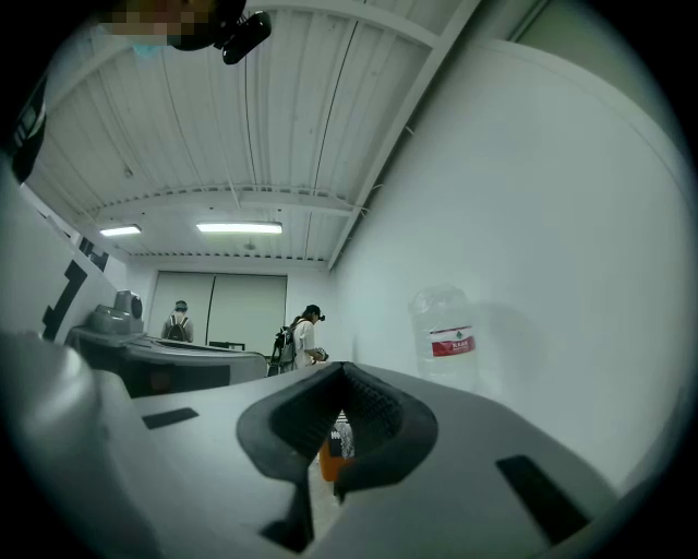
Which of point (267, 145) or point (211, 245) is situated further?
point (211, 245)

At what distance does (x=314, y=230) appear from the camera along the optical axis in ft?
8.766

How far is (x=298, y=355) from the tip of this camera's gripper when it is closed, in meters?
1.810

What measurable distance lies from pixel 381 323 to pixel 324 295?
6.596 ft

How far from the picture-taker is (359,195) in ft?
5.889

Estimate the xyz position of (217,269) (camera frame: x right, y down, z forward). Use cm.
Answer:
(-281.5, -25.6, 304.4)

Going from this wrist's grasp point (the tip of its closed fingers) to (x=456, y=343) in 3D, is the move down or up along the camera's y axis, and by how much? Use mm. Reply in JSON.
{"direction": "down", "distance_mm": 182}

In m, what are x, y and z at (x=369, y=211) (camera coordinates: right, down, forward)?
(0.284, -0.899, 2.024)

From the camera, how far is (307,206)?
191.0cm

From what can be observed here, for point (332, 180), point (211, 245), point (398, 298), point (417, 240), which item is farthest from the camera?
point (211, 245)

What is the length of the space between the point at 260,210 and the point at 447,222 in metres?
2.299

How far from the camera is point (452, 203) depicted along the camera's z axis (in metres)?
0.826

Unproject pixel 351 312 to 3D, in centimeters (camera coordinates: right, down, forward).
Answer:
(6.8, 47.8, 243.2)

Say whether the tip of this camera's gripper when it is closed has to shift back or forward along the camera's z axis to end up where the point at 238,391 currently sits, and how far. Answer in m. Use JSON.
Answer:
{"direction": "back", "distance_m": 0.048}

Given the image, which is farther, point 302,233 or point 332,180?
point 302,233

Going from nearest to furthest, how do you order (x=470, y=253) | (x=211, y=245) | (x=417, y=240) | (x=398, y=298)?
(x=470, y=253) < (x=417, y=240) < (x=398, y=298) < (x=211, y=245)

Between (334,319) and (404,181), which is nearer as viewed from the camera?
(404,181)

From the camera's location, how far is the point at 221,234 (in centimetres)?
243.8

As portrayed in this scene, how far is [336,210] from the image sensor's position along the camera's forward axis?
1994 millimetres

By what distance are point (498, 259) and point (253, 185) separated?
2.369 m

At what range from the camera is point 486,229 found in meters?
0.627

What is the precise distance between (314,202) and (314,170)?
397mm

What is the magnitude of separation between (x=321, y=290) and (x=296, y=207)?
190.1 centimetres

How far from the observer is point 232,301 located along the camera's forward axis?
9.971ft

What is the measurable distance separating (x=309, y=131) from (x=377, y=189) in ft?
3.207

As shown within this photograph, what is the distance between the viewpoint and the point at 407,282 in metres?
1.239

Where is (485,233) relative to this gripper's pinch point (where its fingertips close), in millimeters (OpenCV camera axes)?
(668, -281, 528)
